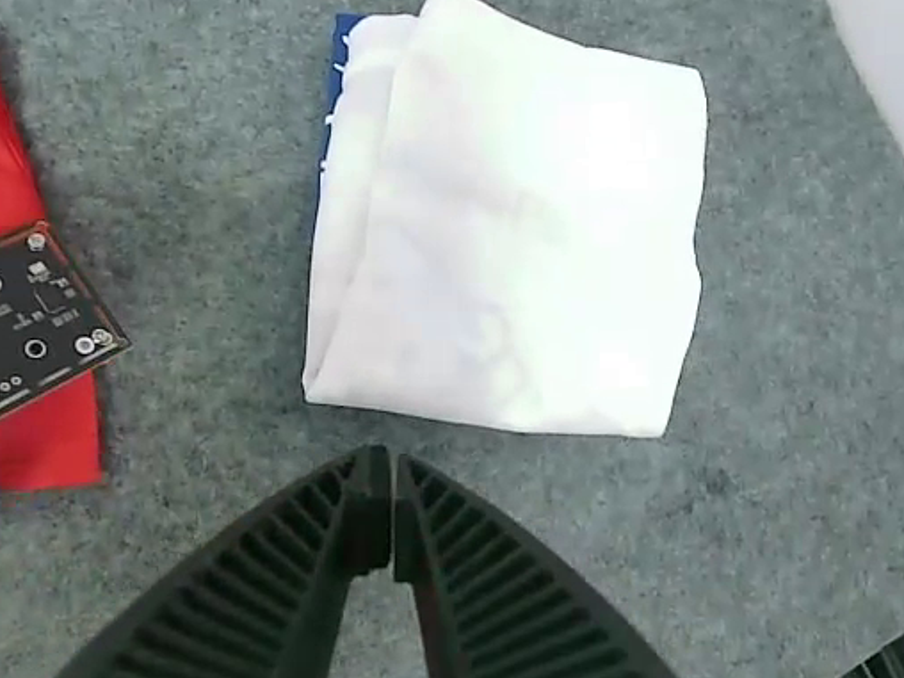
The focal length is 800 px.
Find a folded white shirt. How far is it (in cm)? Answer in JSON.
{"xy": [520, 216], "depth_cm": 30.7}
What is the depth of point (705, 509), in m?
0.353
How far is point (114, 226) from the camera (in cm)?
32.4
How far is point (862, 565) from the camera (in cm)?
36.2
